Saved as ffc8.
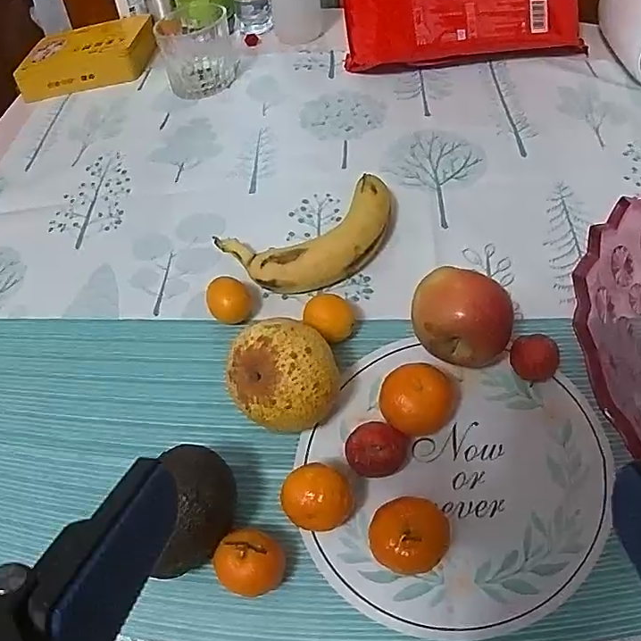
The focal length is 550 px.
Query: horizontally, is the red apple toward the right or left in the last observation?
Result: right
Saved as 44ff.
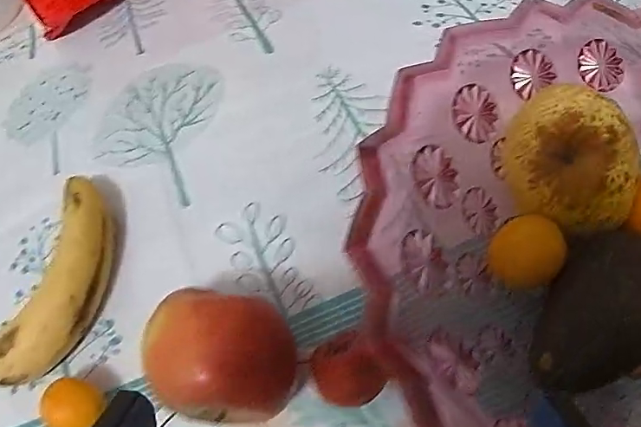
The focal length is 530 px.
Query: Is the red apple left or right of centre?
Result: left
